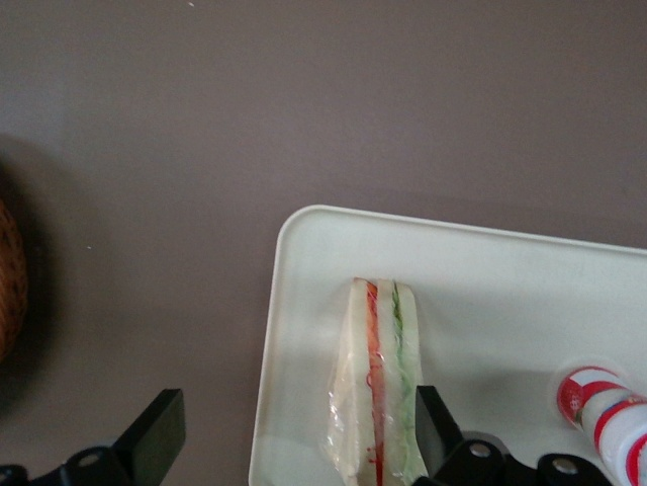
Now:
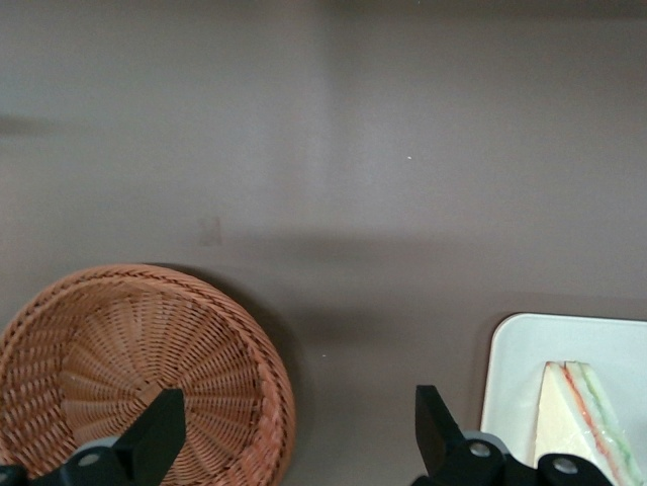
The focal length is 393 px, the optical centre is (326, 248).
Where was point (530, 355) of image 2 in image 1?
[333, 268]
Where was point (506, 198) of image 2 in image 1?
[309, 57]
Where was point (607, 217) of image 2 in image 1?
[439, 85]
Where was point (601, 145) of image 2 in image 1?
out of view
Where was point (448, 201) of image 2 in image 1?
[236, 60]
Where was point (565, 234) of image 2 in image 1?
[384, 107]
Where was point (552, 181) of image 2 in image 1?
[367, 36]
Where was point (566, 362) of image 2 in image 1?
[379, 280]
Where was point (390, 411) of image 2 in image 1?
[163, 328]
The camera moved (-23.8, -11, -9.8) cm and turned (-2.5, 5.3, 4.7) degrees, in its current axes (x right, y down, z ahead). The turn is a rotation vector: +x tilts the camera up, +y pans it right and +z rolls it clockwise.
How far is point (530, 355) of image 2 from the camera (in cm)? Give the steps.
Same point in image 1: (333, 268)
Lens distortion: small
With the camera's turn undone = (333, 268) rotated by (2.5, -5.3, -4.7) degrees = (298, 252)
Parallax in x = 298 - 530 = -232 px
Pixels from centre = 298 - 326 = -28 px
Depth = (focal length · move right - pixels from centre · move ahead) / parallax = (393 · (-23.8) - (-28) · (-9.8)) / (-232) = (-9353.4 - 274.4) / (-232) = -9627.8 / (-232) = 41.5 cm
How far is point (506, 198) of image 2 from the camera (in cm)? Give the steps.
Same point in image 1: (309, 57)
Lens distortion: small
With the camera's turn undone = (309, 57) rotated by (2.5, -5.3, -4.7) degrees = (255, 37)
Parallax in x = 255 - 506 = -251 px
Pixels from centre = 255 - 326 = -71 px
Depth = (focal length · move right - pixels from centre · move ahead) / parallax = (393 · (-23.8) - (-71) · (-9.8)) / (-251) = (-9353.4 - 695.8) / (-251) = -10049.2 / (-251) = 40.0 cm
